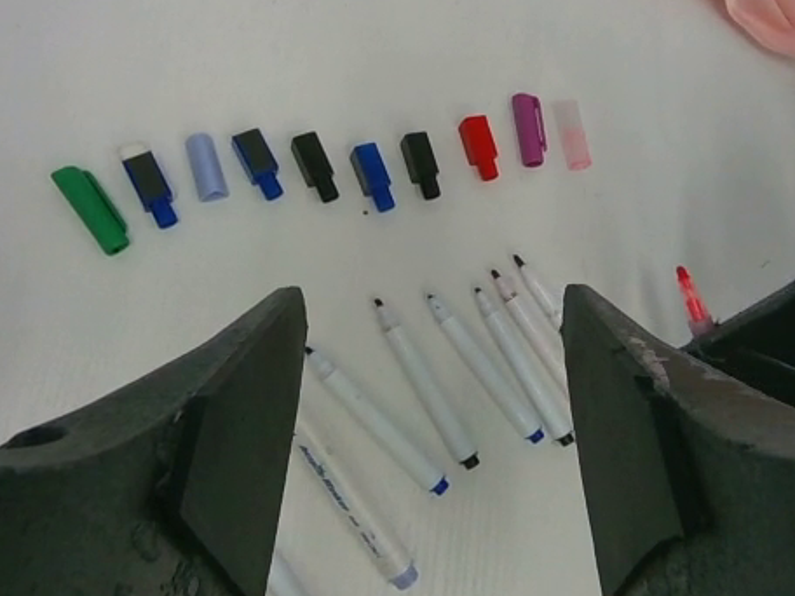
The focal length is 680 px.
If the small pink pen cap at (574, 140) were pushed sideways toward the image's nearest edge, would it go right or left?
Right.

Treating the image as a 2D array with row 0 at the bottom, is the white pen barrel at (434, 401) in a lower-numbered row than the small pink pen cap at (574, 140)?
Yes.

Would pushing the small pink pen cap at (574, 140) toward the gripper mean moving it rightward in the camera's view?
No.

